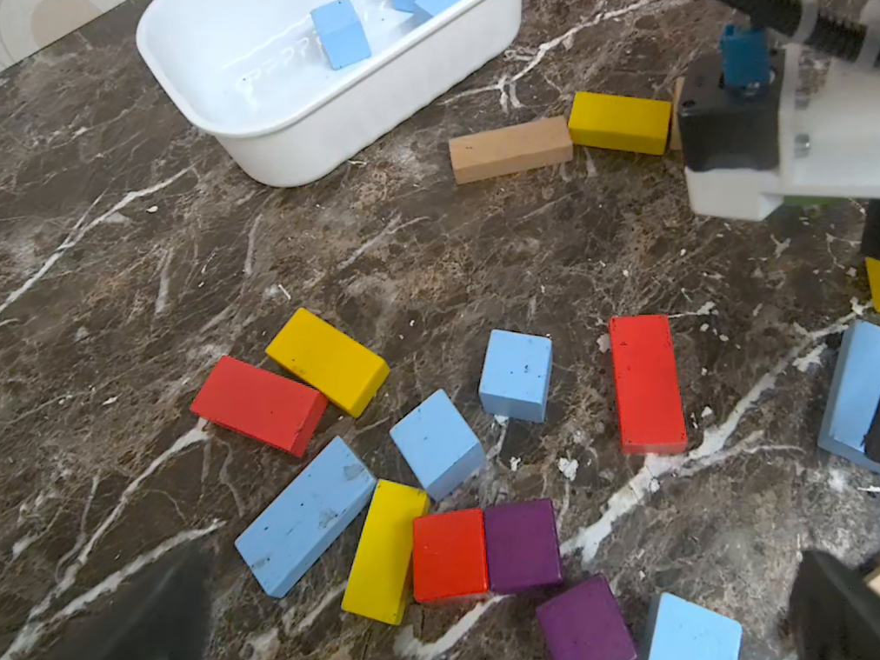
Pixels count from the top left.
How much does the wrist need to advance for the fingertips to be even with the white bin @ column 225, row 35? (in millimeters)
Around 379mm
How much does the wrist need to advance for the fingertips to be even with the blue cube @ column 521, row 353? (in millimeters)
Around 161mm
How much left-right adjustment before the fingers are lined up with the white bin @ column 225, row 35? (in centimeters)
19.9cm left
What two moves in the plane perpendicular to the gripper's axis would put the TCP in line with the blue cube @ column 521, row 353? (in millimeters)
9mm right, 77mm down
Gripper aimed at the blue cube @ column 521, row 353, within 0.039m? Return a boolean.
False
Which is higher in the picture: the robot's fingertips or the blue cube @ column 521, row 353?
The blue cube @ column 521, row 353
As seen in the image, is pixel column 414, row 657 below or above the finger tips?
Below
